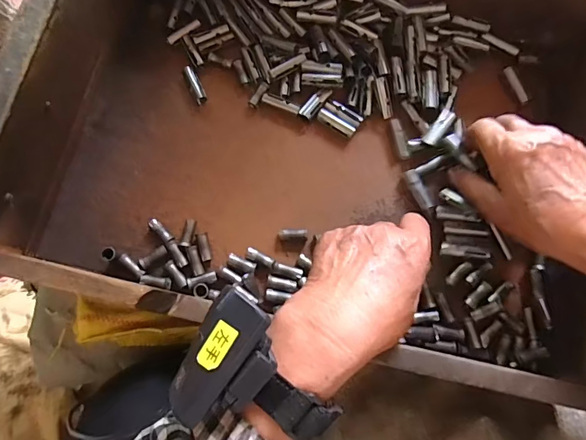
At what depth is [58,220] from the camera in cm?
36.4

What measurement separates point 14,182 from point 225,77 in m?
0.20

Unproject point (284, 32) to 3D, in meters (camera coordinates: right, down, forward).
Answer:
(-0.009, -0.178, 0.394)

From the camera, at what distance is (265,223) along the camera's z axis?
38.0 centimetres

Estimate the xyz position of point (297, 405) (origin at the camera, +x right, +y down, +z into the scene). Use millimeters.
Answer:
(2, 100, 240)

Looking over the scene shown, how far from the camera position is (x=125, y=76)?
1.279 ft

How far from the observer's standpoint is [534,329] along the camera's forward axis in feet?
1.18

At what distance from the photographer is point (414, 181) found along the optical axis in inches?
14.94

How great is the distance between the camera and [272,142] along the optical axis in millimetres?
393

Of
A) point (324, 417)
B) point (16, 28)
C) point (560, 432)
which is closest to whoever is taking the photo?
point (324, 417)

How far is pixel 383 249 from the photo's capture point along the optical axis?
0.29 metres

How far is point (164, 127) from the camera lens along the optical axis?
0.39 m

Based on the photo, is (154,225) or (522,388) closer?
(522,388)

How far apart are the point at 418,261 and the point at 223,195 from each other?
0.588ft

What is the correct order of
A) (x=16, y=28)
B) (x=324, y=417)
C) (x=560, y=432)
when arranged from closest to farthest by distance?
(x=324, y=417)
(x=16, y=28)
(x=560, y=432)

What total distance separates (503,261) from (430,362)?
0.405 feet

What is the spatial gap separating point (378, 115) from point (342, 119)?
0.03 metres

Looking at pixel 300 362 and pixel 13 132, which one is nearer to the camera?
pixel 300 362

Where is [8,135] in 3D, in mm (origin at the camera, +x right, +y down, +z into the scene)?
(-198, -59, 277)

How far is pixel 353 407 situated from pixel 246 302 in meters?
0.17

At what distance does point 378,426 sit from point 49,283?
266 millimetres

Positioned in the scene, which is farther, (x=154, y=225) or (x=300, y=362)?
(x=154, y=225)

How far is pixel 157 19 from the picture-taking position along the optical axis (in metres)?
0.40
